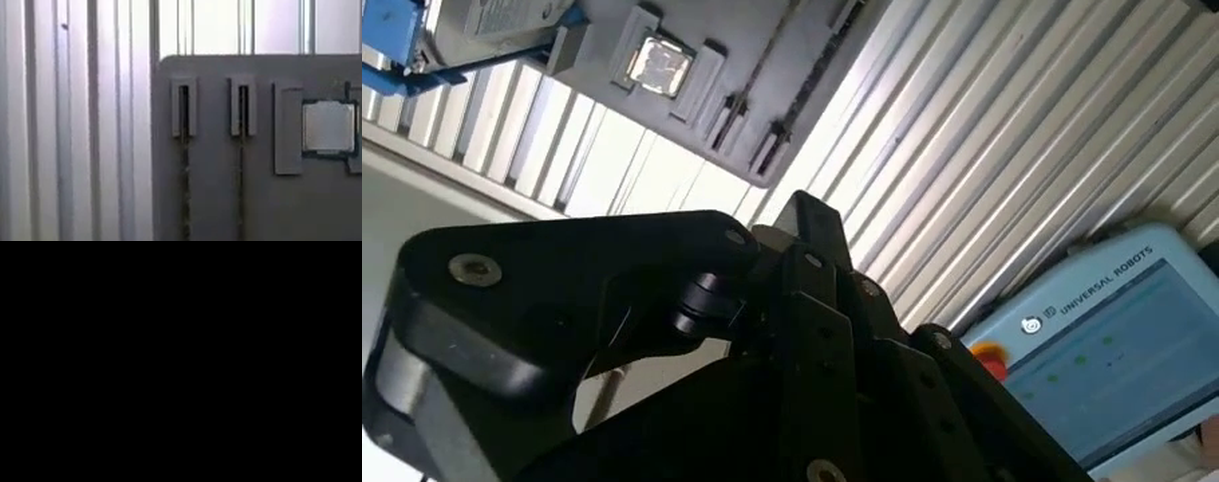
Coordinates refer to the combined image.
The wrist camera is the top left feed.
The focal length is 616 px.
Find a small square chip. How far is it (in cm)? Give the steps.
Position in the image: (325, 129)
Edge pixels: (302, 127), (356, 127)
Apparent size = 356 - 302 = 54 px
Physical size ≈ 3.4 cm
Distance = focal length · physical size / apparent size = 616 · 3.4 / 54 = 38.8 cm
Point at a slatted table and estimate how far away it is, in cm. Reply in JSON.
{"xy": [8, 142], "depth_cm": 39.6}
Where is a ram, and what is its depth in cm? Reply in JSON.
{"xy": [239, 195], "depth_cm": 39.2}
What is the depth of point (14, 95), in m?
0.393
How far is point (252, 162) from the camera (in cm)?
39.2
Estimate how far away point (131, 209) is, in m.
0.401
